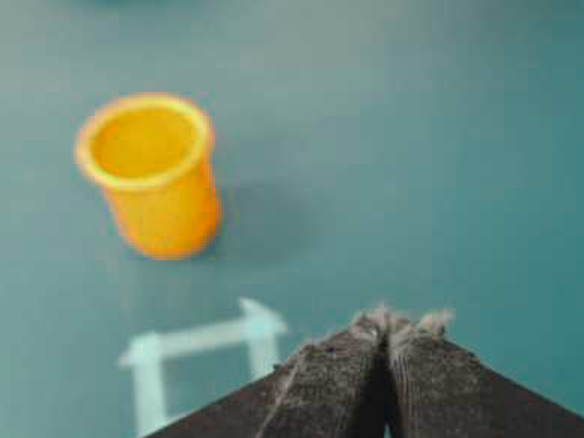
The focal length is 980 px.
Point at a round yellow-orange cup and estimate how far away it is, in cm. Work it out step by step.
Location: (145, 148)
Edge pixels: (118, 99), (205, 244)
Size in pixels = sqrt((205 - 118)^2 + (244 - 99)^2) = 169 px
True size: about 8.2 cm
Distance = focal length * true size / size in pixels = 980 * 8.2 / 169 = 47.6 cm
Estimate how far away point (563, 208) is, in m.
0.51
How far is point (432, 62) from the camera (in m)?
0.57
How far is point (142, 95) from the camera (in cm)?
55.7
